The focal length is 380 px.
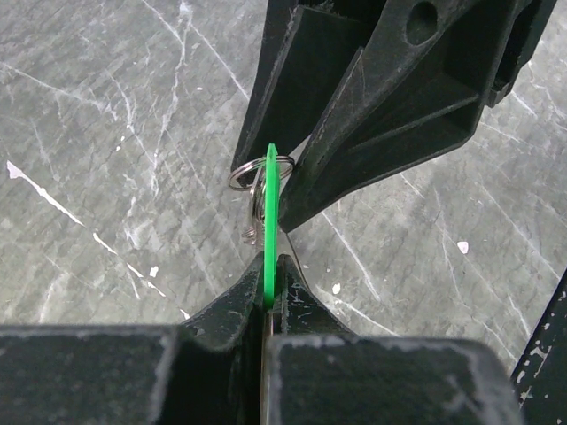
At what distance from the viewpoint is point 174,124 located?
352mm

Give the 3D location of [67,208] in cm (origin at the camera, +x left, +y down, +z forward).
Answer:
(18.1, -0.3, 32.4)

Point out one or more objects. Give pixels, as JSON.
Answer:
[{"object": "small silvery split ring", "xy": [259, 171]}, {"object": "bright green key tag", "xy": [270, 213]}]

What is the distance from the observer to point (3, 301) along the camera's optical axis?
0.296 m

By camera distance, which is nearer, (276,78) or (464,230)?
(276,78)

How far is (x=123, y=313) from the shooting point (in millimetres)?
289

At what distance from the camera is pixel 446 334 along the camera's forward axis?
0.899 ft

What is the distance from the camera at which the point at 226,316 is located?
3.37 inches

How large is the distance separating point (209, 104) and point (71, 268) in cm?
18.4

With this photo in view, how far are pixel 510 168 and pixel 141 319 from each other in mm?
325

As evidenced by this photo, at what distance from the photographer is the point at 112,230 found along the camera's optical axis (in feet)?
1.033

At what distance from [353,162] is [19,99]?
37.6 centimetres

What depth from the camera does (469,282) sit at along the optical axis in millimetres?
288

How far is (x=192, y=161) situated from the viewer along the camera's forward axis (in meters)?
0.336

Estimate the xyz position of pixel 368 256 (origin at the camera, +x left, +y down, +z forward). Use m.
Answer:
(-0.066, 0.034, 0.298)

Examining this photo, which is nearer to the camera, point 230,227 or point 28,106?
point 230,227

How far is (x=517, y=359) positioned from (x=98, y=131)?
1.279 ft

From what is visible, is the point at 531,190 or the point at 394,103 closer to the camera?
the point at 394,103
